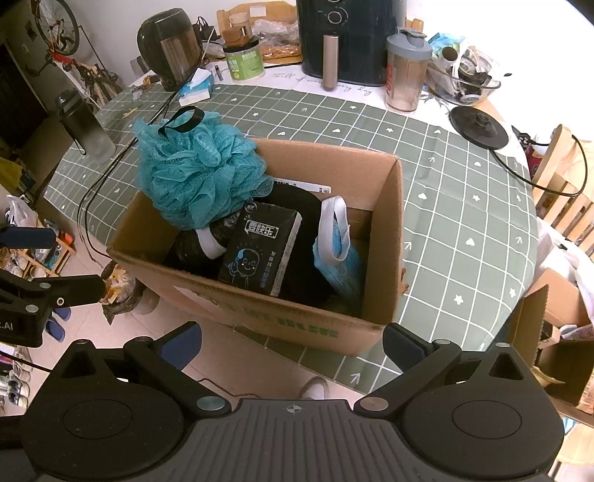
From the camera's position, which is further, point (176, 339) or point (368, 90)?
point (368, 90)

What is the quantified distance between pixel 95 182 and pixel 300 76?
1.849ft

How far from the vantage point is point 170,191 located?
0.653 feet

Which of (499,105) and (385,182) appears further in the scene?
(499,105)

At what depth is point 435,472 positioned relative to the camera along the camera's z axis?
3.6cm

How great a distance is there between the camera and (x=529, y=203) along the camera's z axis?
0.367 meters

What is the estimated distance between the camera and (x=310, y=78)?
1.930ft

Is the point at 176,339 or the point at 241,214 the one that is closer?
the point at 176,339

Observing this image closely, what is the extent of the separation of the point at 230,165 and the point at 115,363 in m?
0.168

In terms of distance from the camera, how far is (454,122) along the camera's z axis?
0.460 meters

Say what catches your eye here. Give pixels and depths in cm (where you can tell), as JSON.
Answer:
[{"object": "pale blue pouch", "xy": [336, 255], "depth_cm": 24.2}, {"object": "black tissue pack", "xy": [259, 248], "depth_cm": 21.4}, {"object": "teal mesh bath pouf", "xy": [196, 167]}]

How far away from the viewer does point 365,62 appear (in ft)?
1.589

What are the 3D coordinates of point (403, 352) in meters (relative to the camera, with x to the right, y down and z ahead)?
(0.047, 0.041, 0.109)

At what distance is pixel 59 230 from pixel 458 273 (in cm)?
198.6

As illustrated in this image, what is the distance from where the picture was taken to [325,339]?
0.247 meters

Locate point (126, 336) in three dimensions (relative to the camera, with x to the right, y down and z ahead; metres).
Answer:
(-0.778, 0.374, 1.087)

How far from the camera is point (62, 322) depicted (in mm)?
1152

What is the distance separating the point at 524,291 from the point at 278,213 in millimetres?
398
